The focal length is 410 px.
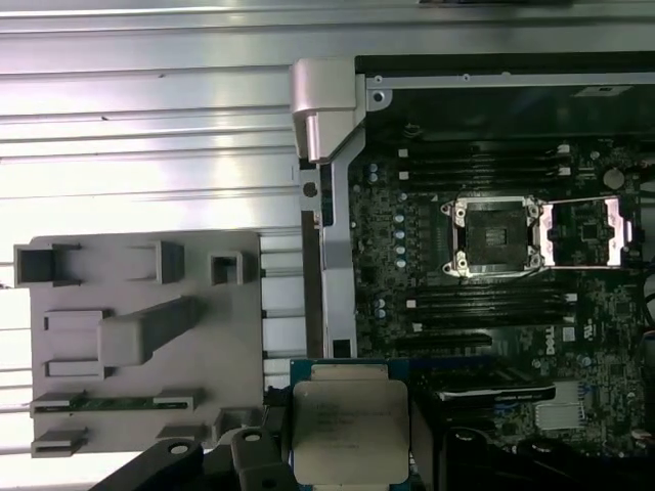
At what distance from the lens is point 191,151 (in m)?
0.391

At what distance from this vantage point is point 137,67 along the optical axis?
39.0 centimetres

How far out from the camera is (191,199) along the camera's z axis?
390 millimetres

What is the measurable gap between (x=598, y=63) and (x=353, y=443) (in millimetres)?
244

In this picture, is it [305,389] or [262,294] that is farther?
[262,294]

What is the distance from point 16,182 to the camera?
38.6cm

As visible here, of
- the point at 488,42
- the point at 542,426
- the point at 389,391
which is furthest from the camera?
the point at 488,42

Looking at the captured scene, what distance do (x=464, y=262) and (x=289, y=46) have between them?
0.268m

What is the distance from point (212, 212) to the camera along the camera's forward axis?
1.282ft

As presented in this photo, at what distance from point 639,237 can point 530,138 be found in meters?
0.142

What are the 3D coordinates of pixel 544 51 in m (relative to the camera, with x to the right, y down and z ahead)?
(0.219, -0.200, 0.402)

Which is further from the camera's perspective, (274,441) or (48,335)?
(48,335)

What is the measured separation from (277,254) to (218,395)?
14.7 cm

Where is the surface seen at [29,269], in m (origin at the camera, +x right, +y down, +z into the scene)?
(-0.262, 0.017, 0.351)

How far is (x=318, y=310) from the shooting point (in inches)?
14.73

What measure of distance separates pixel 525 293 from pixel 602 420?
0.145 m

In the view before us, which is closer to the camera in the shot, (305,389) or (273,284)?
(305,389)

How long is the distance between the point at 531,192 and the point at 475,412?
213mm

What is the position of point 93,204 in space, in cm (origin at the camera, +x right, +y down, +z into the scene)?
(-22.6, -4.5, 38.8)

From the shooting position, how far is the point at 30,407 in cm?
35.6

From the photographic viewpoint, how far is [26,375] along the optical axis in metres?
0.386

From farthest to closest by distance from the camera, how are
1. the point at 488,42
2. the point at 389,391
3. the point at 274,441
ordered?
1. the point at 488,42
2. the point at 389,391
3. the point at 274,441

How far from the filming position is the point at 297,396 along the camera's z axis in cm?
14.4
